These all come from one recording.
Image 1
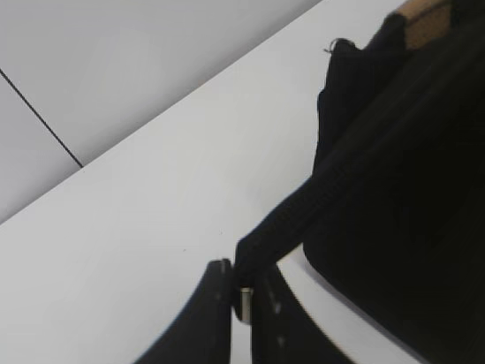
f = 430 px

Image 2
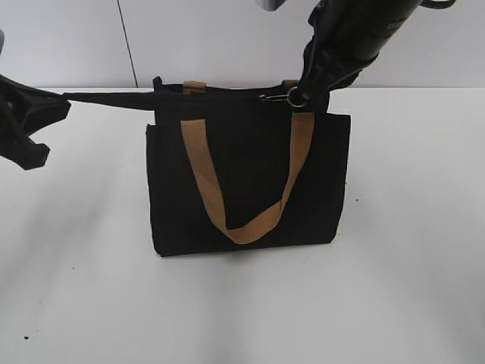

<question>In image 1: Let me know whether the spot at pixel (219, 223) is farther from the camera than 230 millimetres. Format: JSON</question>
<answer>{"value": true}</answer>
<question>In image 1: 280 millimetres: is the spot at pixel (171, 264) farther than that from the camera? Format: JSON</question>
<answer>{"value": true}</answer>
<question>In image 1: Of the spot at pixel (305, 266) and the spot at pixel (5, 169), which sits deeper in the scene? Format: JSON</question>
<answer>{"value": "spot at pixel (5, 169)"}</answer>
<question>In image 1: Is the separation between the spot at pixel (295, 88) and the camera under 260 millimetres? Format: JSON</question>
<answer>{"value": false}</answer>
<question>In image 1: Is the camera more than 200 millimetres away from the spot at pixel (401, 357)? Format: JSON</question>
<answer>{"value": true}</answer>
